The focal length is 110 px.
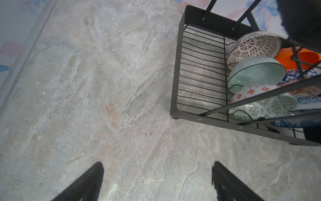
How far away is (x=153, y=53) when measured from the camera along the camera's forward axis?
321 millimetres

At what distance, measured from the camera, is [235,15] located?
422 millimetres

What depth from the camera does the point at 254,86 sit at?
0.801 feet

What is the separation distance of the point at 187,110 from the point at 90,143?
23.4 cm

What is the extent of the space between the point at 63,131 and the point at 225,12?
60.8 cm

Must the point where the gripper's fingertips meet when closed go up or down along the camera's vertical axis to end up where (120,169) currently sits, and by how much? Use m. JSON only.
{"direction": "down", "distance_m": 0.077}

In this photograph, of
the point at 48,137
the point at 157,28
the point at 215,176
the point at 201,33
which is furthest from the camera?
the point at 201,33

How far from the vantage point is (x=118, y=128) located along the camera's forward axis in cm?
25.2

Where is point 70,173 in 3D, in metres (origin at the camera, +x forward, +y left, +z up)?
(0.215, 0.167, -0.126)

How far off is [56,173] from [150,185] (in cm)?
18.2

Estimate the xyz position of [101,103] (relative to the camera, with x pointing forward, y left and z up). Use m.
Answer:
(0.259, 0.130, -0.001)

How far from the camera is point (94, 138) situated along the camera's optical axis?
238 millimetres

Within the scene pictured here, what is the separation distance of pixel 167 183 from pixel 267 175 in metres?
0.273

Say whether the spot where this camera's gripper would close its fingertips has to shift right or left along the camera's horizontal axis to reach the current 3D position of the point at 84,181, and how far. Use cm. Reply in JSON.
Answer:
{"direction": "left", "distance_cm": 4.6}

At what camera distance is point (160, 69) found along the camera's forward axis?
31.2 cm

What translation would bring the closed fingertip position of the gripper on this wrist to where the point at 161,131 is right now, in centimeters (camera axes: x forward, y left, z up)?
(17.5, -0.9, -1.3)

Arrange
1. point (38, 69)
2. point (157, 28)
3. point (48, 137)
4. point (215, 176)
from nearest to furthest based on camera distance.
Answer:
point (215, 176)
point (48, 137)
point (38, 69)
point (157, 28)

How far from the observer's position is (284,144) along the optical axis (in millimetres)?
328

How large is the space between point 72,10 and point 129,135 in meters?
0.350

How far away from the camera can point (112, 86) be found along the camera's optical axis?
0.898 ft

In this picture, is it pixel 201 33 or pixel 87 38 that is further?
pixel 201 33

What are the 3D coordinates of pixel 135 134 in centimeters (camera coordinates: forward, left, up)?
(25.6, 5.1, -6.7)

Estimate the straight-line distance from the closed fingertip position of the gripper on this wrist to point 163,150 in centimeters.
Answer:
17.2

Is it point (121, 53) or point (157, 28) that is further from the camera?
point (157, 28)

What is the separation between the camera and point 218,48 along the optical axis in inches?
14.64

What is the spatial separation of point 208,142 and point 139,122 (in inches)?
7.08
